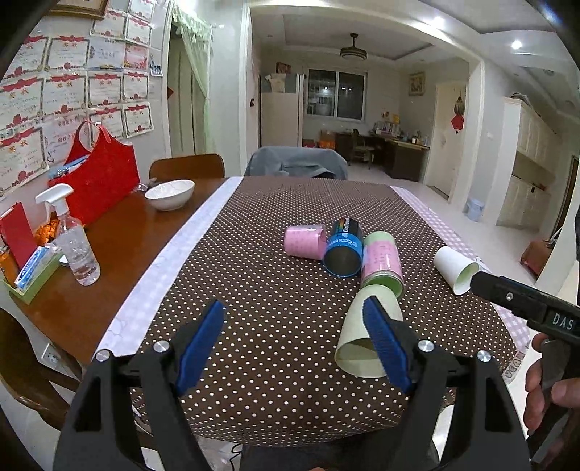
Prompt: How far from the camera would you say the point at (319, 153) is?
Response: Relative to the camera, the point at (319, 153) sits at a depth of 106.8 centimeters.

Prompt: Which one is closer up, the point at (342, 75) or the dotted cloth @ (254, 254)?
Response: Between the point at (342, 75) and the dotted cloth @ (254, 254), the one more in the foreground is the dotted cloth @ (254, 254).

Prompt: What is the distance between the camera and the point at (136, 144)?
Response: The estimated depth of the point at (136, 144) from the camera is 98.2 centimeters.

Prompt: Tell me which of the point at (471, 224) and the point at (241, 432) sits nearer to the lens.
Response: The point at (471, 224) and the point at (241, 432) differ in depth, and the closer of them is the point at (241, 432).

Prompt: How far off is the point at (481, 221) from whoever took this picture?
Response: The point at (481, 221) lies at roughly 239.1 centimeters from the camera.

Prompt: What depth does the camera see the point at (455, 267) at?
Response: By my estimate, the point at (455, 267) is 32.4 centimeters from the camera.

